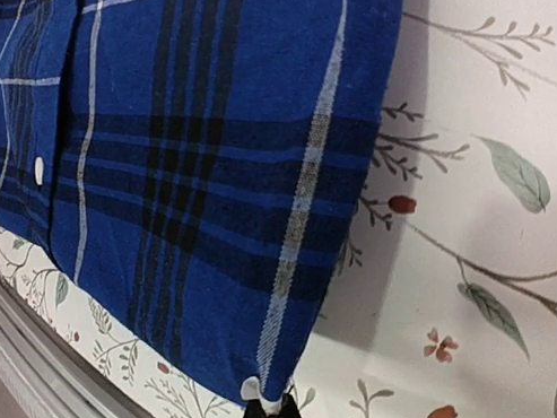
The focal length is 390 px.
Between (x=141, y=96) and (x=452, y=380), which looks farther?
(x=141, y=96)

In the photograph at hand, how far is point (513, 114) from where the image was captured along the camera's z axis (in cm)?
9.0

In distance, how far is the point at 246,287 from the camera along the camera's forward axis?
106 millimetres

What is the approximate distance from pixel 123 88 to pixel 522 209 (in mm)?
151

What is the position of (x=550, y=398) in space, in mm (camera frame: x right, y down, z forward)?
(82, 56, 86)

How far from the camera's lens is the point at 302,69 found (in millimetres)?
104

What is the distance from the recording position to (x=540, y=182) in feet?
0.287

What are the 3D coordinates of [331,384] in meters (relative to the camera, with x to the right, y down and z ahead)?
(0.019, 0.061, 0.125)

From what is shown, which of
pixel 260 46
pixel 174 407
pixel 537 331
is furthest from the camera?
pixel 174 407

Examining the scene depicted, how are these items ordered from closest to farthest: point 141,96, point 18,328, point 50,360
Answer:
point 141,96 → point 50,360 → point 18,328

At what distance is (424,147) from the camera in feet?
0.342

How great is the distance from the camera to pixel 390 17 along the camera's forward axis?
9.1cm

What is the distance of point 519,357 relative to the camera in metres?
0.092

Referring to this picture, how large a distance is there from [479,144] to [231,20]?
3.36 inches

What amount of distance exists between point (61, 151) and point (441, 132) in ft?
0.551

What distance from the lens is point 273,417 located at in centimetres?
8.7

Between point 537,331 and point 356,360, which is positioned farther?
point 356,360

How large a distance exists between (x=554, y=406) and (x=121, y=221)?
168 millimetres

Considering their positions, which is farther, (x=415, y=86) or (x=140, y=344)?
(x=140, y=344)

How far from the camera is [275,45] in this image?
109 millimetres

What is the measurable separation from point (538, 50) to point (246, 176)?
0.093 metres

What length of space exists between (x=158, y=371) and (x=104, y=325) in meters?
0.047

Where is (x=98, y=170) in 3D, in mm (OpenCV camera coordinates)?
(-78, -17, 154)
